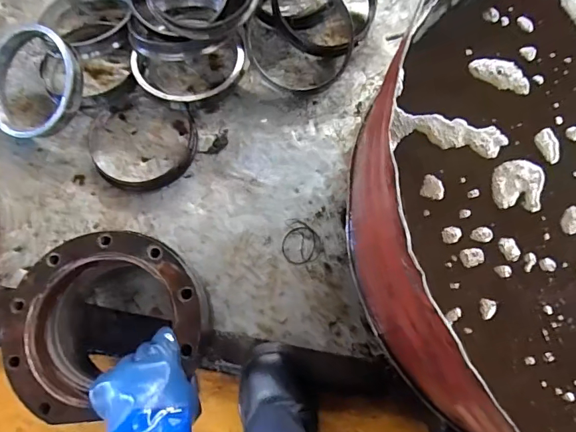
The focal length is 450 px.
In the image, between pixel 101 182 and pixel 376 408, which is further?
pixel 101 182

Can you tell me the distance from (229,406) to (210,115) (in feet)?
1.521

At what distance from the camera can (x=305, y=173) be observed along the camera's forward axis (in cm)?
71.1

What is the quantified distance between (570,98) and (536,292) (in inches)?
7.12

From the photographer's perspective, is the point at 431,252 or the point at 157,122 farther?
the point at 157,122

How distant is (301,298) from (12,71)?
61.6 centimetres

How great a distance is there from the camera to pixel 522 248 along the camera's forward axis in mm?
357

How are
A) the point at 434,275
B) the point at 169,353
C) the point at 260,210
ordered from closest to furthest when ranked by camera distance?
the point at 434,275 → the point at 169,353 → the point at 260,210

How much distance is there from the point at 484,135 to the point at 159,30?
0.557 m

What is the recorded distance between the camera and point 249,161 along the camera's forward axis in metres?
0.723

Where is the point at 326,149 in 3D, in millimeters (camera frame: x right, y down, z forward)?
(62, -108, 720)

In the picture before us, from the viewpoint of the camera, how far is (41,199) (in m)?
0.707

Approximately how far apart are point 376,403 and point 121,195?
50.1 cm

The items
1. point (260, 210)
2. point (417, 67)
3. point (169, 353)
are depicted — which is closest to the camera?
point (169, 353)

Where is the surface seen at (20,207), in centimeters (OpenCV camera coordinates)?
(-41.7, -1.4, 70.1)

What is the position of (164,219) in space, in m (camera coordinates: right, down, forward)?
(-0.194, 0.006, 0.701)

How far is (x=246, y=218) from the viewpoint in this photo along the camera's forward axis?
693mm

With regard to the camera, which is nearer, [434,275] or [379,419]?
[434,275]

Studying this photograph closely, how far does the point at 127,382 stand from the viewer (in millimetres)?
466

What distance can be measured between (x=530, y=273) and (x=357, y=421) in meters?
0.395

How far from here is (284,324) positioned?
2.130ft

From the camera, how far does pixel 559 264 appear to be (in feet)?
1.171

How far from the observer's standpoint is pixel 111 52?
2.518ft
